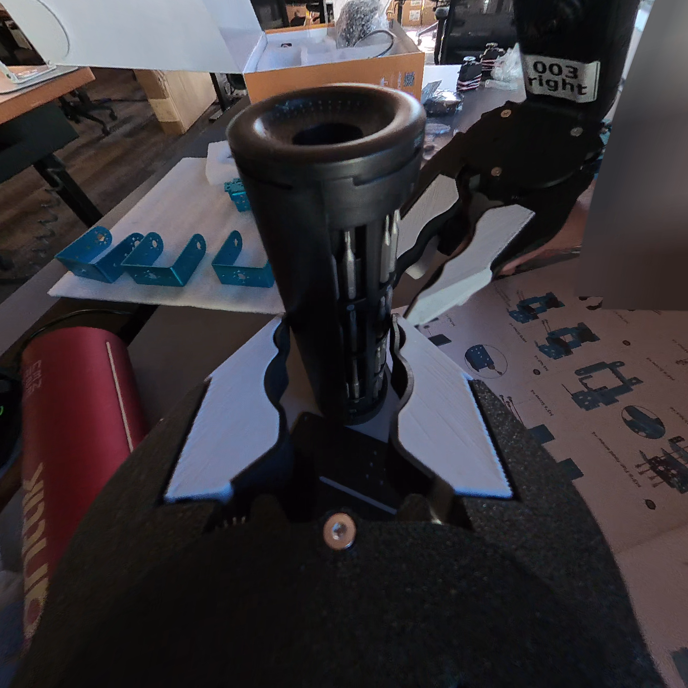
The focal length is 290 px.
**Question:** From the camera, how far is the tabletop near column 208, row 335? No need to be exact. Reply in plain English.
**Answer:** The range from the camera to the tabletop near column 208, row 335 is 27 centimeters.

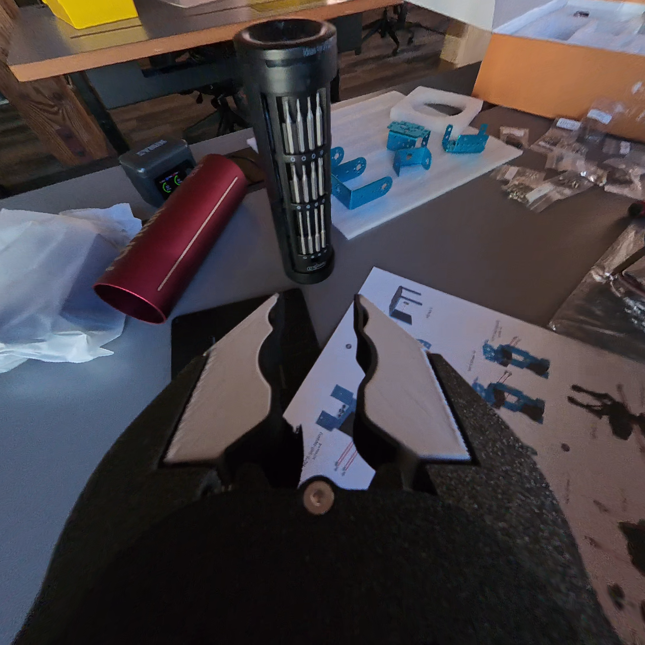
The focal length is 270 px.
**Question:** From the camera, how far is the black upright bit holder near column 296, row 157? No need to be exact. Reply in plain English.
**Answer:** The range from the camera to the black upright bit holder near column 296, row 157 is 18 centimeters.

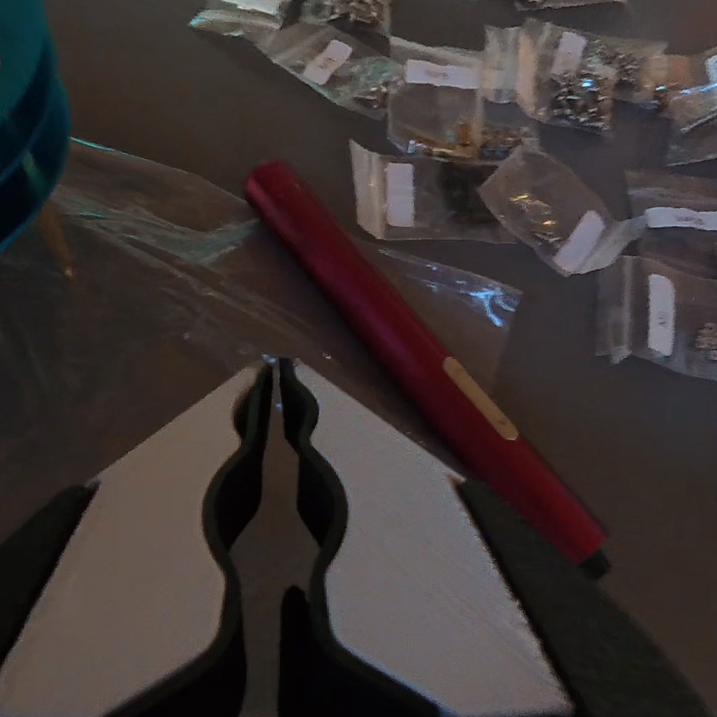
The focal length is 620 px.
**Question:** From the camera, how far is the red pen-shaped screwdriver near column 408, row 354? No need to be exact. Reply in plain English.
**Answer:** The range from the camera to the red pen-shaped screwdriver near column 408, row 354 is 19 centimeters.

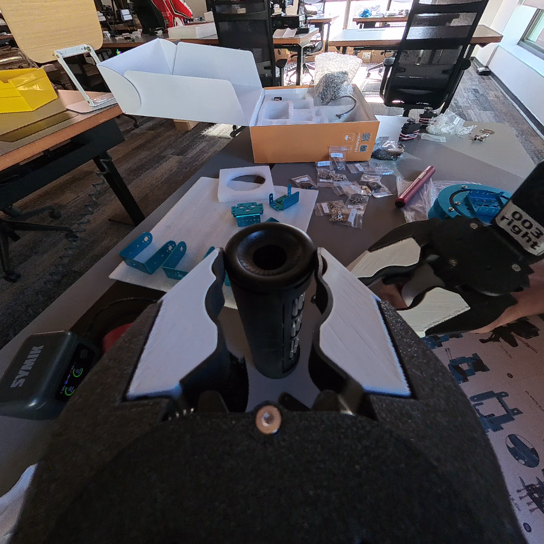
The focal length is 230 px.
**Question:** From the camera, how far is the open orange box near column 312, row 141? No need to be exact. Reply in plain English.
**Answer:** The range from the camera to the open orange box near column 312, row 141 is 53 centimeters.

